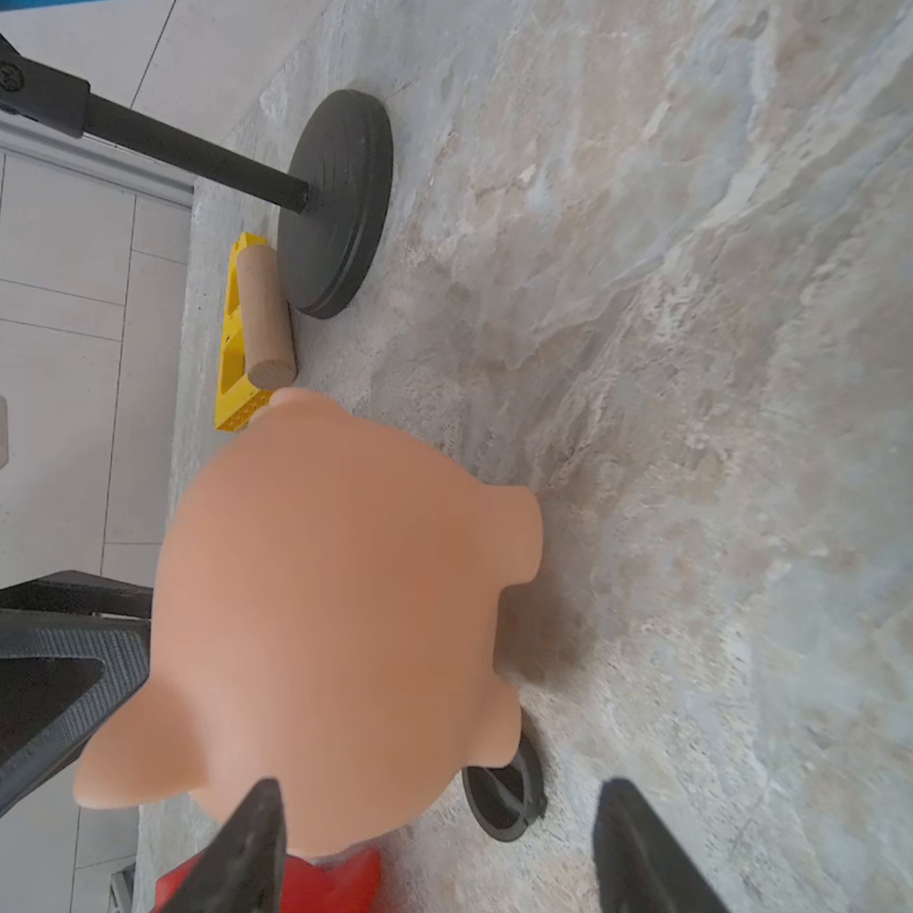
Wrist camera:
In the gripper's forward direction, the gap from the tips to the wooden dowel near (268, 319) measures 12.7 inches.
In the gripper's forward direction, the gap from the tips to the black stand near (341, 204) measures 11.1 inches.
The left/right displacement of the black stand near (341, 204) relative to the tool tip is 2.1 inches to the left.
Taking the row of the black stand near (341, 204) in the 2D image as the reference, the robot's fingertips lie below it.
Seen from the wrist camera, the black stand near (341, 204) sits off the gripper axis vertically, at 2.0 inches up.
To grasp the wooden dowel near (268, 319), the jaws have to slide left.
